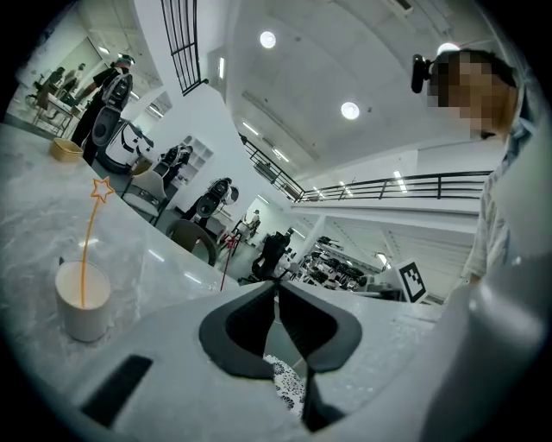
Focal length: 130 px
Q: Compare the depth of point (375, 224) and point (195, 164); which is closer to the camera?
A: Should be point (375, 224).
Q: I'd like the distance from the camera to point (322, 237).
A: Roughly 11.3ft.
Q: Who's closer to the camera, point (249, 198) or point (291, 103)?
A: I'd say point (249, 198).
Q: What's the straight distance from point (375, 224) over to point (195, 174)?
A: Around 15.2ft, point to point.
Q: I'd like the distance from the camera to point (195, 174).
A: It's roughly 10.2ft from the lens.
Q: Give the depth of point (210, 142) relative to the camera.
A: 10.4ft or so.
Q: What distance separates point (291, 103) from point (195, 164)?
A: It's about 16.5ft.
